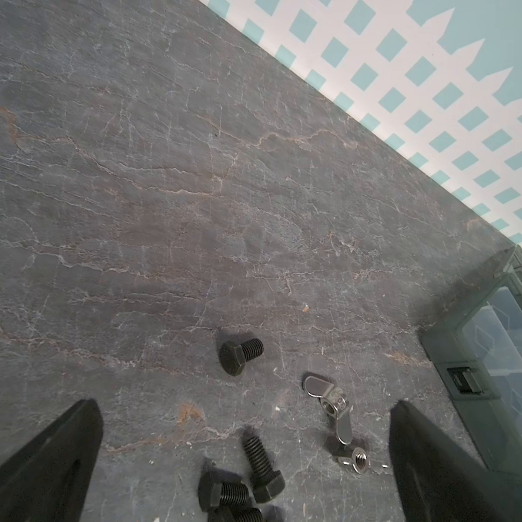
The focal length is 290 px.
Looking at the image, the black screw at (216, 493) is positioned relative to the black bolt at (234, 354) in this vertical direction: down.
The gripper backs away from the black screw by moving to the right.
